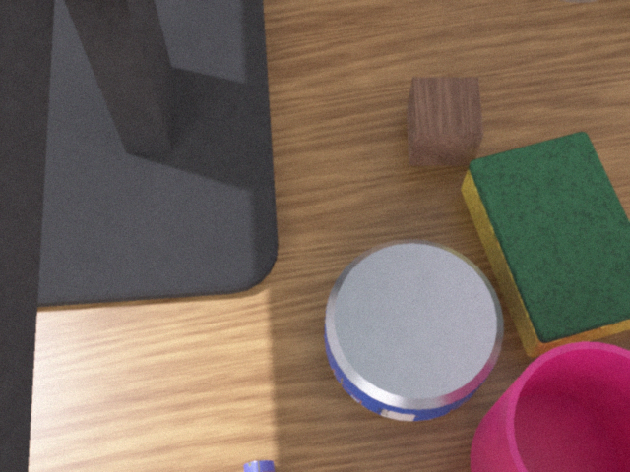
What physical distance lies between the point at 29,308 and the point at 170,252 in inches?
6.60

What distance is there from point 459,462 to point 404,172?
6.25 inches

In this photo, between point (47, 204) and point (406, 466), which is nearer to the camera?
point (406, 466)

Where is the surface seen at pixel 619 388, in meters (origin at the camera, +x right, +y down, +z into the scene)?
(0.134, 0.067, 0.381)

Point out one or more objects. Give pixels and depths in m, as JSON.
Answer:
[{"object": "sponge", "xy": [553, 240], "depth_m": 0.430}, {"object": "can", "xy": [412, 329], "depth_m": 0.408}]

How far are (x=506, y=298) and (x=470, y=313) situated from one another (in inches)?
1.68

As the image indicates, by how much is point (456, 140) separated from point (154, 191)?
163 millimetres

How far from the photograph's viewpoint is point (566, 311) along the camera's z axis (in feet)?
1.364

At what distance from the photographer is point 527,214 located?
0.436 m

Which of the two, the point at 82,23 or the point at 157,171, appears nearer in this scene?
the point at 82,23

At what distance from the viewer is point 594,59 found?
51.1 cm

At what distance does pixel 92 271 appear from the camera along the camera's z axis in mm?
446

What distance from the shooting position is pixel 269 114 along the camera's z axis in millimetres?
486

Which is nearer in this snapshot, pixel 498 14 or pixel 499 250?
pixel 499 250

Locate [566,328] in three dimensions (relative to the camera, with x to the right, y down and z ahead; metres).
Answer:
(0.119, 0.044, 0.412)

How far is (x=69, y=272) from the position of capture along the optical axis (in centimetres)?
44.6

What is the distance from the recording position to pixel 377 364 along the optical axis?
1.318 ft

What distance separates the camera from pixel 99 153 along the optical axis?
0.474 metres
